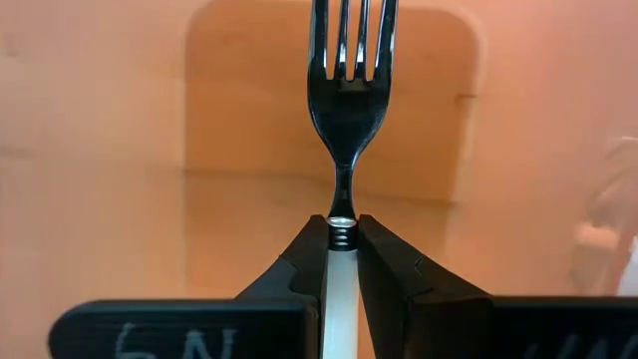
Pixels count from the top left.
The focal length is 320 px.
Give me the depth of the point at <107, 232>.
approx. 0.144 metres

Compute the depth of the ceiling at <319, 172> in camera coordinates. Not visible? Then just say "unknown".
unknown

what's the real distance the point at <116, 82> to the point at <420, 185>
approx. 0.127 metres

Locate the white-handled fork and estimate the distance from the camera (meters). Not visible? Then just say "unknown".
<343, 90>, 0.102 metres

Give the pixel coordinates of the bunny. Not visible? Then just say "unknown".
unknown

